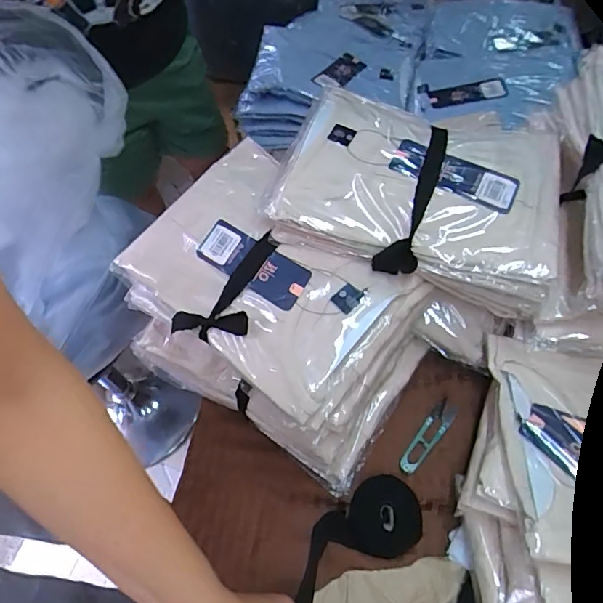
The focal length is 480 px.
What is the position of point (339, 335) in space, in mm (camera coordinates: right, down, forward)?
(35, 31, 442)

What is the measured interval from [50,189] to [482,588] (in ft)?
2.12

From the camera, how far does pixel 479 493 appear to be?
1.400 ft

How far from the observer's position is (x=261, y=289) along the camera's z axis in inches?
18.58

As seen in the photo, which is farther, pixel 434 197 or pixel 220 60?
pixel 220 60

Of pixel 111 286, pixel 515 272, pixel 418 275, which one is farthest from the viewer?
pixel 111 286

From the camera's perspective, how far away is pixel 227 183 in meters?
0.53

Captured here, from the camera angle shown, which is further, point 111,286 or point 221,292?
point 111,286

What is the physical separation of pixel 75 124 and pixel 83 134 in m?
0.02

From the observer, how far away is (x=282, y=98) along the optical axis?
766mm

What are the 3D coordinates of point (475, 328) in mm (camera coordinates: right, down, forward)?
(191, 29, 528)

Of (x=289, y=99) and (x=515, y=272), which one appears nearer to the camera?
(x=515, y=272)

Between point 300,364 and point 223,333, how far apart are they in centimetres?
8.7

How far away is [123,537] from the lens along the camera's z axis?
0.32m

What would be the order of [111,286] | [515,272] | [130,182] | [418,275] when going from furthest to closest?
[130,182], [111,286], [418,275], [515,272]

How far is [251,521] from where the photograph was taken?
516mm

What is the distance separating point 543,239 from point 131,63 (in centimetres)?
97.1

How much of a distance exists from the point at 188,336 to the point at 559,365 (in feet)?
1.30

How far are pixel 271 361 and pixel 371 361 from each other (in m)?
0.09

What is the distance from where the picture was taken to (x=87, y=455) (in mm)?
316

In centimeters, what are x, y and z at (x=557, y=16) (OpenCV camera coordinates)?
(48.3, -53.8, 90.9)

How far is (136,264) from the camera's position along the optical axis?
0.51 meters

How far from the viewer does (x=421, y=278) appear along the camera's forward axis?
18.82 inches
